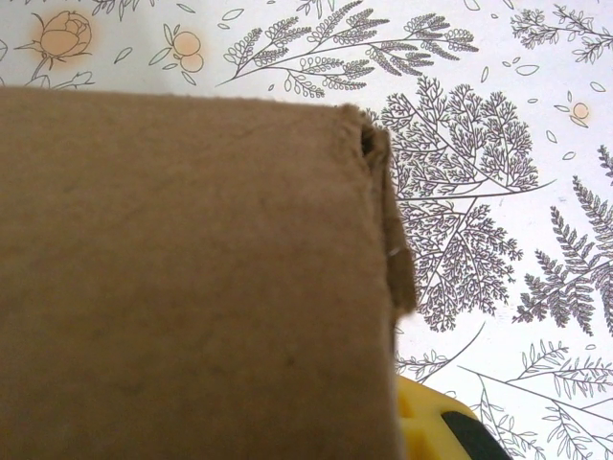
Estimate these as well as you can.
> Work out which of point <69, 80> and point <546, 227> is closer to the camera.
point <69, 80>
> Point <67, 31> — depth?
141 mm
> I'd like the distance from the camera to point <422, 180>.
159 mm
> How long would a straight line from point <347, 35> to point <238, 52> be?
46 mm
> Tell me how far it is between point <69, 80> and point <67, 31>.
19 mm
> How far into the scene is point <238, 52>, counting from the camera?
149 mm
